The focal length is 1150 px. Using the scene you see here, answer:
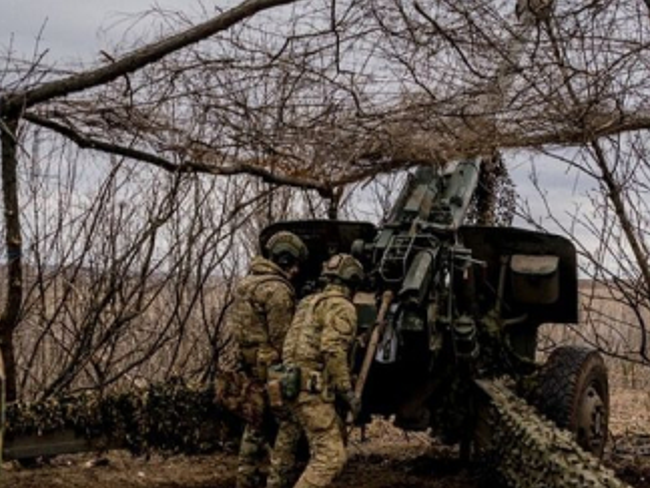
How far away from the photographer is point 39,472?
28.0 ft

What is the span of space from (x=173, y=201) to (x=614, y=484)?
5.07 m

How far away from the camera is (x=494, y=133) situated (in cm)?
789

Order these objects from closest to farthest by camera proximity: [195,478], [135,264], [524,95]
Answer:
[524,95] → [195,478] → [135,264]

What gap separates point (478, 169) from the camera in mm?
8981

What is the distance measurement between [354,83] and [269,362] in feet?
6.49

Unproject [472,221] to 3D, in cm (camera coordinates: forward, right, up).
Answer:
(993, 128, 19)

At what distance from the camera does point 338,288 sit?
7231 mm

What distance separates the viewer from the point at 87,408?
26.1 ft

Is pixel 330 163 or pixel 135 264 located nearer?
pixel 330 163

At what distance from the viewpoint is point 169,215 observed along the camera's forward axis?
9782 mm

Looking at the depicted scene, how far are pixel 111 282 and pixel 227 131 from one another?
2632 mm

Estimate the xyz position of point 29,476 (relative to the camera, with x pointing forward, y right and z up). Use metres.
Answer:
(8.33, -2.12, -1.67)

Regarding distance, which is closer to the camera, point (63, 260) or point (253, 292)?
point (253, 292)

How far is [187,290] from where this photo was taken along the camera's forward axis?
11.2 m

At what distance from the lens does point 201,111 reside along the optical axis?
7.95 metres

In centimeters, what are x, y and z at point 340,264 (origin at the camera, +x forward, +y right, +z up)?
(728, 10, -13)

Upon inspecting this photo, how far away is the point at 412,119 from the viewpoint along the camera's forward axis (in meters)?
7.89

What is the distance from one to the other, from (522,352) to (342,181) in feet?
6.64

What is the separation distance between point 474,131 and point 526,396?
224 cm

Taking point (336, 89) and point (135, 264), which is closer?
point (336, 89)

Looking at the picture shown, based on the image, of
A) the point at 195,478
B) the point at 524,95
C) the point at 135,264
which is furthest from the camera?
the point at 135,264

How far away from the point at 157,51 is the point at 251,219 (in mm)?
4665
